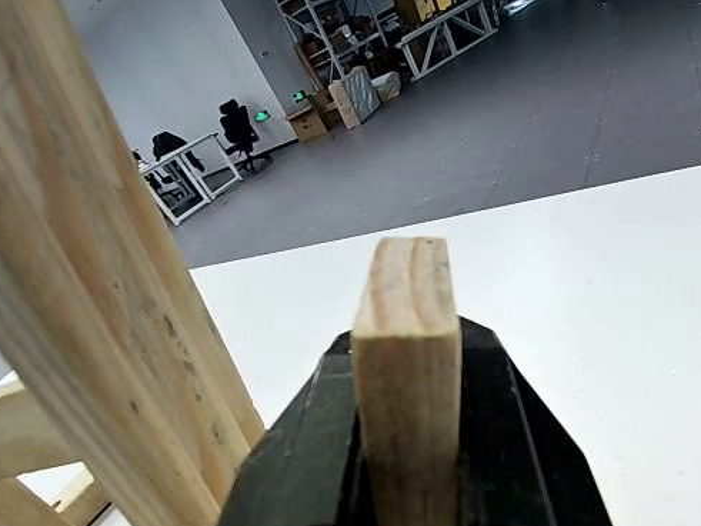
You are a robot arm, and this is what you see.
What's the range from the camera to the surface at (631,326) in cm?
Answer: 21.8 centimetres
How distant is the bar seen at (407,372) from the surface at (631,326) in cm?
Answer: 22.2 centimetres
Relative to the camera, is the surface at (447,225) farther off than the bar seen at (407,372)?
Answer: yes
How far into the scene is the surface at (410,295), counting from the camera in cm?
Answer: 6.1 centimetres
